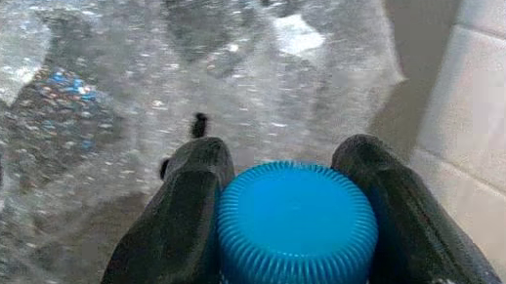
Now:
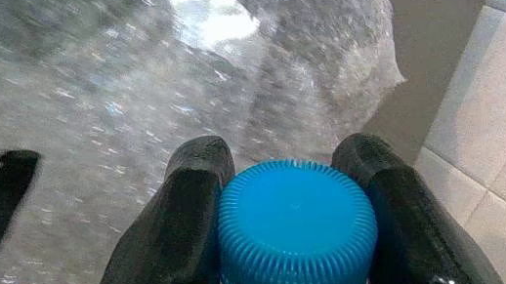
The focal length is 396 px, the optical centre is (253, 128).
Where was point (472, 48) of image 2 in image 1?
[449, 60]
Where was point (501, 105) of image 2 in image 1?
[476, 105]
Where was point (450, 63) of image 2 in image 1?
[433, 72]
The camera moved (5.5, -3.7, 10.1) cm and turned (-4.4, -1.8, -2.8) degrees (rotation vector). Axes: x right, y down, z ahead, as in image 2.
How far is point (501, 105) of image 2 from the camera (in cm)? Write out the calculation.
In image 1: (476, 105)
Lens distortion: small
Without the rotation = (476, 105) rotated by (4.4, 1.8, 2.8) degrees = (496, 85)
Disparity in y = 85 - 105 = -20 px
Pixels from centre = 85 - 128 = -43 px
Depth = (focal length * move down - pixels from centre * move ahead) / disparity = (396 * (-3.7) - (-43) * 10.1) / (-20) = (-1465.2 - (-434.3)) / (-20) = -1030.9 / (-20) = 51.5 cm
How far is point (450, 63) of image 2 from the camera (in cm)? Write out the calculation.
In image 1: (433, 72)
Lens distortion: small
Without the rotation = (433, 72) rotated by (4.4, 1.8, 2.8) degrees = (454, 49)
Disparity in y = 49 - 63 = -14 px
Pixels from centre = 49 - 128 = -79 px
Depth = (focal length * move down - pixels from centre * move ahead) / disparity = (396 * (-3.7) - (-79) * 10.1) / (-14) = (-1465.2 - (-797.9)) / (-14) = -667.3 / (-14) = 47.7 cm
